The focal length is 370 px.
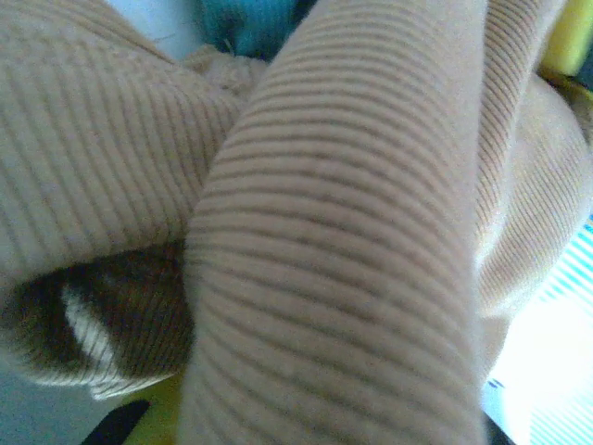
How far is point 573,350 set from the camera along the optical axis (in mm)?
370

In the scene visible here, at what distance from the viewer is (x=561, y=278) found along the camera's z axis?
34.7 cm

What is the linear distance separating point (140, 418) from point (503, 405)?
51.9cm

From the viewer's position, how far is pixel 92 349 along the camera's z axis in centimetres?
7.2

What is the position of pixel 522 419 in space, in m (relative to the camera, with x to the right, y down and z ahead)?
(0.283, 0.239, 0.440)

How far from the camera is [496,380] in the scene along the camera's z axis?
43.4 cm

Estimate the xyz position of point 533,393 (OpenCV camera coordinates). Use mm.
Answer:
(280, 196, 416)

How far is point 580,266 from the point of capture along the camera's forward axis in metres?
0.334

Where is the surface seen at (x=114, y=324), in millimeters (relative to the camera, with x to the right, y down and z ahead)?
(-36, 20, 73)

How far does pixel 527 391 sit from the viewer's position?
419mm

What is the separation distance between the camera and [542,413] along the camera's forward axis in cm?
42.3

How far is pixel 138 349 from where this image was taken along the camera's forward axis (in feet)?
0.249

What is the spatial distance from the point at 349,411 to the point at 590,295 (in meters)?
0.406

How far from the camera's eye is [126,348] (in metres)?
0.075
